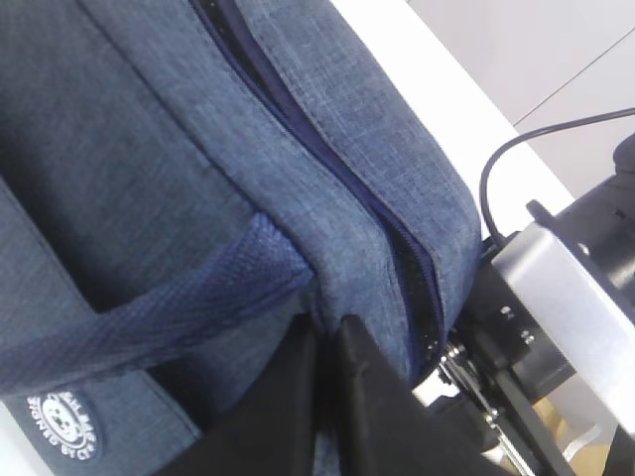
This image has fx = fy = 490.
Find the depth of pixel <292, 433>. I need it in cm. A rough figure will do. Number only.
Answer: 7
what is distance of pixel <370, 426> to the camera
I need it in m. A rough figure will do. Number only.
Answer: 0.07
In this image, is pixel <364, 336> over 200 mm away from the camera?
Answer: No
